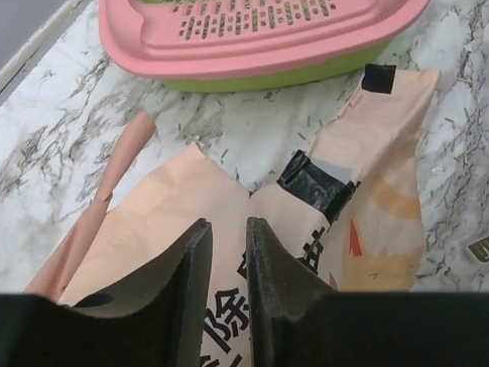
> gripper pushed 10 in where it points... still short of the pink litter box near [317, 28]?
No.
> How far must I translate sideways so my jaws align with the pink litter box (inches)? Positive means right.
+2.3
